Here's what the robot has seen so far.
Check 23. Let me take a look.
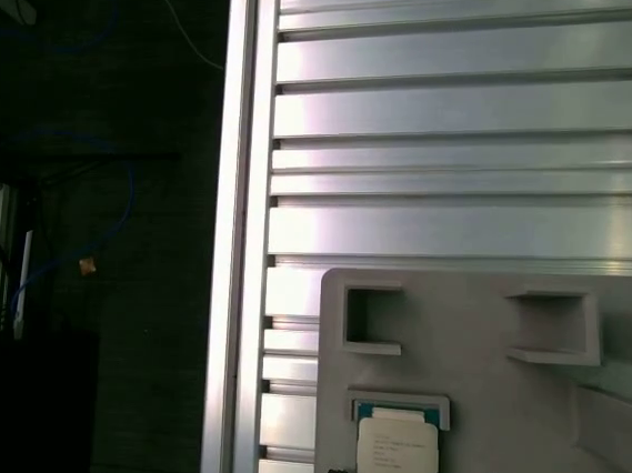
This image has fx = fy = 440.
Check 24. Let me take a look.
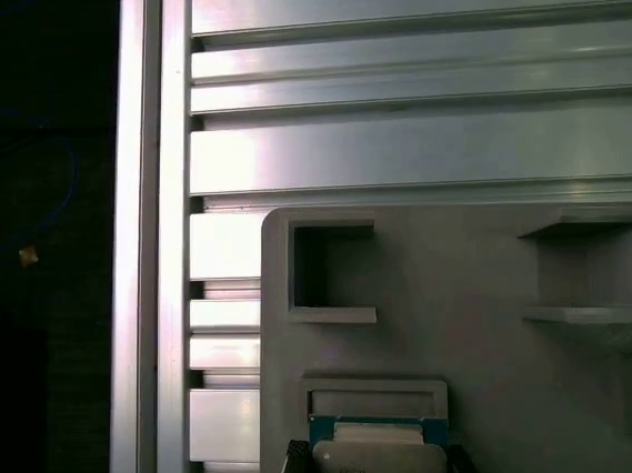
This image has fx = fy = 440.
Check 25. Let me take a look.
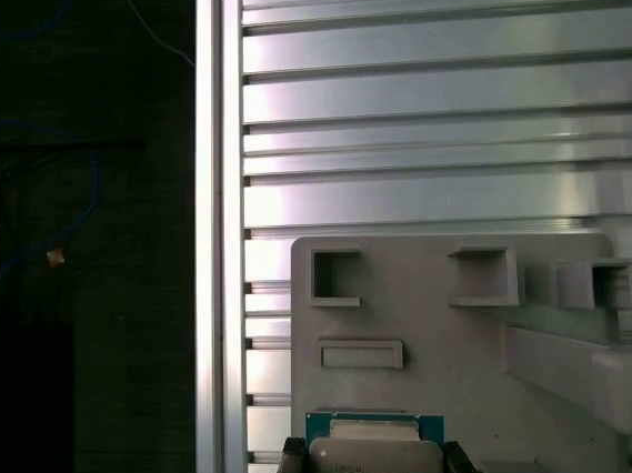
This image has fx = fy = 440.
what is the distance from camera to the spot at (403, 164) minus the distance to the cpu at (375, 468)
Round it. Roughly 8 inches.
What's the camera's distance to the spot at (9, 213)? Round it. Roughly 50 inches.
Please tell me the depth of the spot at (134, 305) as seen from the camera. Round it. Roughly 48 inches.
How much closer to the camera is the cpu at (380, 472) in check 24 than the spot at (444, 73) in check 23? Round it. 6 inches.
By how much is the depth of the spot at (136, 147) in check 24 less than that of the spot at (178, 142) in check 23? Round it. 42 inches.
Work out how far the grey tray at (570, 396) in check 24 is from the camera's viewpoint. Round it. Roughly 7 inches.
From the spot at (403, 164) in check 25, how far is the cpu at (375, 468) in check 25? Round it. Roughly 10 inches.
